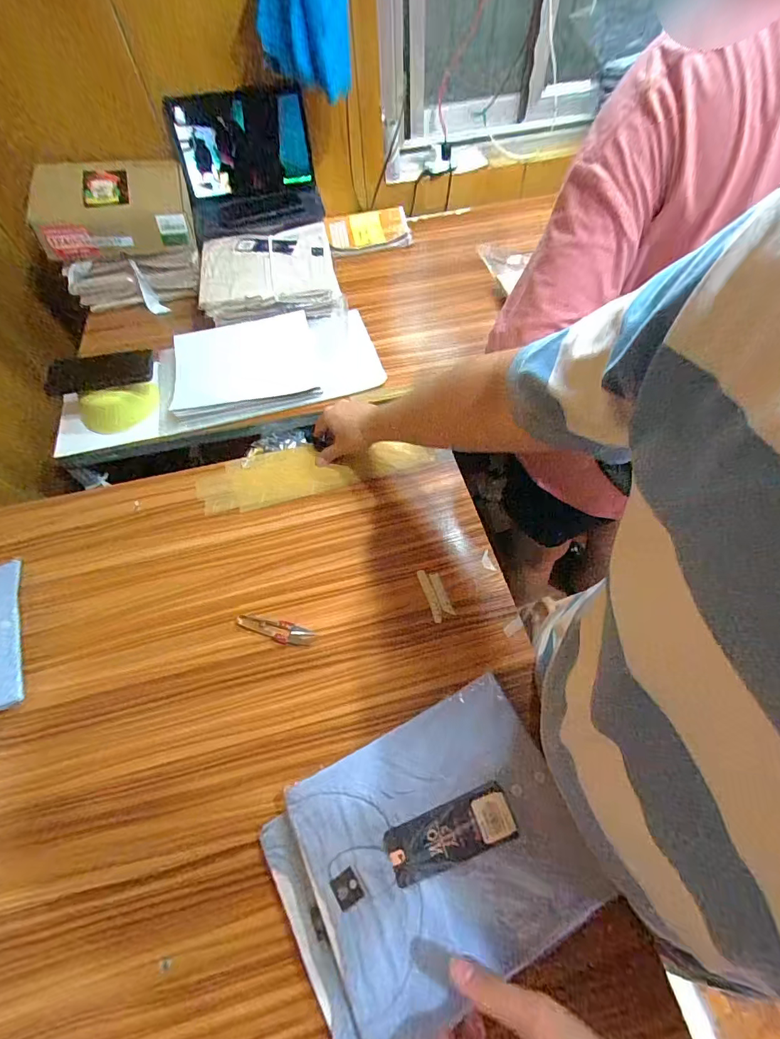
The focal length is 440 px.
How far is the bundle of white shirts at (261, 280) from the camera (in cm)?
88.6
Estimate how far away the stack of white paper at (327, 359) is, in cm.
81.5
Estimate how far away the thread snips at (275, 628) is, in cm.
56.7
